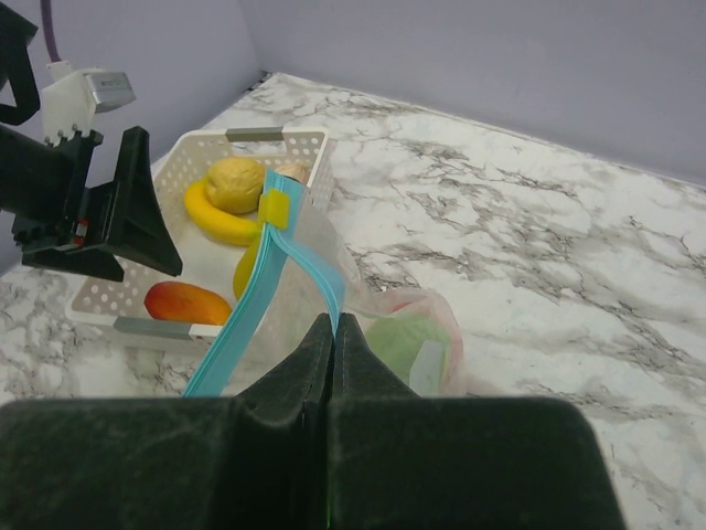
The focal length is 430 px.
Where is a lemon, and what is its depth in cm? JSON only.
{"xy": [234, 181], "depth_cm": 52.6}
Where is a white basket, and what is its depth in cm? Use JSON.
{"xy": [111, 306], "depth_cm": 46.5}
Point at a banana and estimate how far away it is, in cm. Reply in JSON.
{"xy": [224, 226], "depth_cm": 52.4}
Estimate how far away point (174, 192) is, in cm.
55.6
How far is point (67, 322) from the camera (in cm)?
51.5
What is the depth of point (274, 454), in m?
0.047
